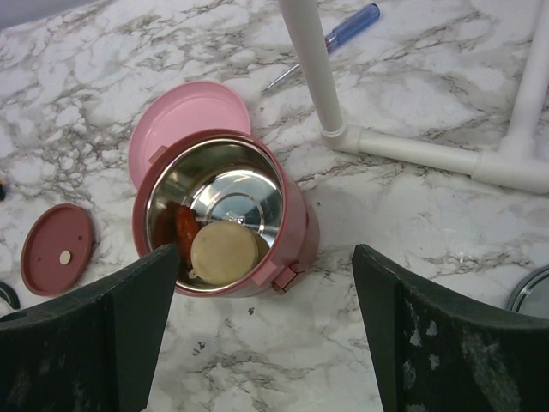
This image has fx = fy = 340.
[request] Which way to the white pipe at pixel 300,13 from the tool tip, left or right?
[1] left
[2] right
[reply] [2]
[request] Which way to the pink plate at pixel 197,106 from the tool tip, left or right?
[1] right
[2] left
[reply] [2]
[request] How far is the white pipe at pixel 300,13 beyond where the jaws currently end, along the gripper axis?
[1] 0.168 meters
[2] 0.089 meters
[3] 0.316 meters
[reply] [1]
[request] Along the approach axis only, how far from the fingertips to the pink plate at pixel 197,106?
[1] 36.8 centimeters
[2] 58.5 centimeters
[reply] [1]
